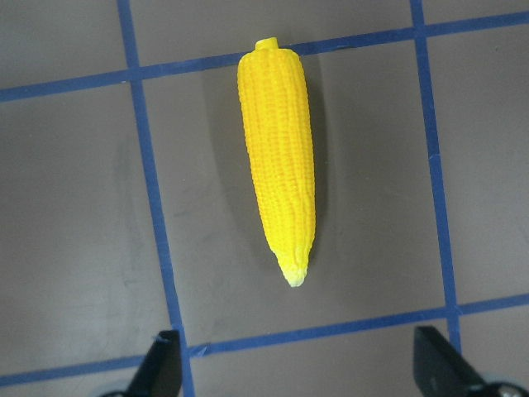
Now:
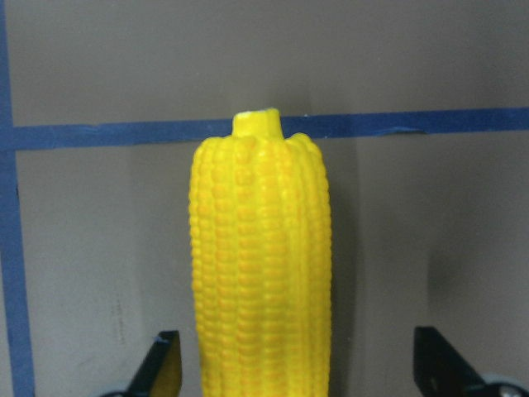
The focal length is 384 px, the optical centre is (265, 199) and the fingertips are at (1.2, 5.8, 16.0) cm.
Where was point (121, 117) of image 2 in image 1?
[195, 55]
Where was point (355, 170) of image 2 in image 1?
[319, 71]
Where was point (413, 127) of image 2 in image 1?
[347, 44]
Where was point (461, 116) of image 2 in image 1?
[372, 36]
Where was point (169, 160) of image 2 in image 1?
[222, 76]
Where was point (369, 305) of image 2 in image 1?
[334, 144]
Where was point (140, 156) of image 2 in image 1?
[207, 76]
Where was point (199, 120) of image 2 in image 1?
[235, 53]
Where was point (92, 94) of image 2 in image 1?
[179, 45]
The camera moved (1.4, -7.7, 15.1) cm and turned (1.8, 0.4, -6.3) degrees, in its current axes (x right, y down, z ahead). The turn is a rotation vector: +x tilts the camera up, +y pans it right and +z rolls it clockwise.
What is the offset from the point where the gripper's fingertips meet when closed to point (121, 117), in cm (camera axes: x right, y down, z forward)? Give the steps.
Match in image 1: (195, 55)
Lens distortion: small
Corrected for the turn = (195, 55) rotated by (-1.8, -0.4, 6.3) degrees = (208, 62)
Shift in x = 208 - 121 = 87 px
Pixels from centre = 208 - 265 = -57 px
Depth = (focal length * move right - pixels from centre * move ahead) / shift = (384 * 1.4 - (-57) * 15.1) / 87 = (537.6 - (-860.7)) / 87 = 1398.3 / 87 = 16.1 cm
Right of the camera = (x - centre x) * depth / focal length = (121 - 265) * 16.1 / 384 = -6.0 cm
Down from the camera = (y - centre y) * depth / focal length = (117 - 199) * 16.1 / 384 = -3.4 cm
From the fingertips = (right, down, depth) - fingertips = (-6.0, -3.4, 16.1) - (1.2, 5.8, 16.0) = (-7.2, -9.2, 0.1) cm
Would the fingertips close on that exact spot? no
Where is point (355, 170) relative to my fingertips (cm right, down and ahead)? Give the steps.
Match in image 1: (319, 71)
Lens distortion: small
Corrected for the turn = (319, 71) rotated by (-1.8, -0.4, 6.3) degrees = (329, 91)
Shift in y = 91 - 170 = -79 px
Pixels from centre = 91 - 199 = -108 px
Depth = (focal length * move down - pixels from centre * move ahead) / shift = (384 * (-7.7) - (-108) * 15.1) / (-79) = (-2956.8 - (-1630.8)) / (-79) = -1326 / (-79) = 16.8 cm
Right of the camera = (x - centre x) * depth / focal length = (355 - 265) * 16.8 / 384 = 3.9 cm
Down from the camera = (y - centre y) * depth / focal length = (170 - 199) * 16.8 / 384 = -1.3 cm
From the fingertips = (right, down, depth) - fingertips = (3.9, -1.3, 16.8) - (1.2, 5.8, 16.0) = (2.7, -7.1, 0.8) cm
Would the fingertips close on that exact spot? no
